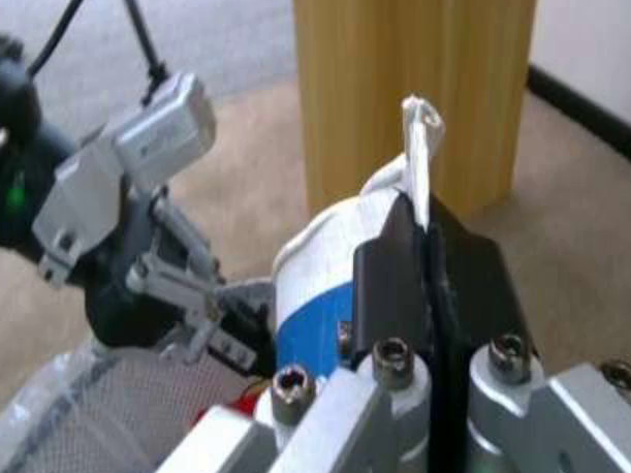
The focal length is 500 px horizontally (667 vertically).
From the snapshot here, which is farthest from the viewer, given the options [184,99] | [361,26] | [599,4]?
[599,4]

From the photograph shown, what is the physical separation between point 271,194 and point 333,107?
36.7cm

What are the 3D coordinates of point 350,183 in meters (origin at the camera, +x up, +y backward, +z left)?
(0.061, -0.766, -0.056)

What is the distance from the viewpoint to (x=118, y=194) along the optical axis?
35.9 cm

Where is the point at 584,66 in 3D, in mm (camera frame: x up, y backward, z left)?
(270, -993, -567)

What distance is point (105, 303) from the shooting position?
0.365m

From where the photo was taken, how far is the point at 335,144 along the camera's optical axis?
28.61 inches

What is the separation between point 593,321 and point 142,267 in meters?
0.663

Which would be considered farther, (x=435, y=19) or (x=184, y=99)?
(x=435, y=19)

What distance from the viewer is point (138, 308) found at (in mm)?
368

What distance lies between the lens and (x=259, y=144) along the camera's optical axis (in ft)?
3.823

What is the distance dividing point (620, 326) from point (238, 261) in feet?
2.105

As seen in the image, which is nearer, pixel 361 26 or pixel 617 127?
pixel 361 26

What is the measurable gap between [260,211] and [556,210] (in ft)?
1.861

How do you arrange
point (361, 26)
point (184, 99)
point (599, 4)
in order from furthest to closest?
point (599, 4), point (361, 26), point (184, 99)

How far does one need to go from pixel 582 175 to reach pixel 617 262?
0.197m

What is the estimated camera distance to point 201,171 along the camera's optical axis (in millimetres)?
1111

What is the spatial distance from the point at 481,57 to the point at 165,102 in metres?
0.594

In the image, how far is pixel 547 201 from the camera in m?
0.906

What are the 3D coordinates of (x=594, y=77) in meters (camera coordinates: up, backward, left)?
(0.248, -0.977, -0.581)

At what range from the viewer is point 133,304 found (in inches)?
14.39

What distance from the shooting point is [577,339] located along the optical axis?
0.714m
